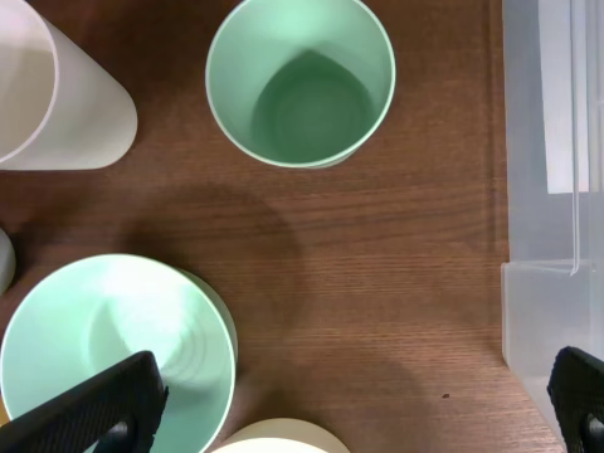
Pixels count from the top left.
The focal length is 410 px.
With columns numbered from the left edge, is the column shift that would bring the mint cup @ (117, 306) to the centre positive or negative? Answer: Positive.
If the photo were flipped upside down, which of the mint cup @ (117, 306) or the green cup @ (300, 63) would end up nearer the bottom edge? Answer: The green cup.
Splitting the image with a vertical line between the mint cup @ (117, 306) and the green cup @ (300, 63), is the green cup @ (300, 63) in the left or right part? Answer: Right.
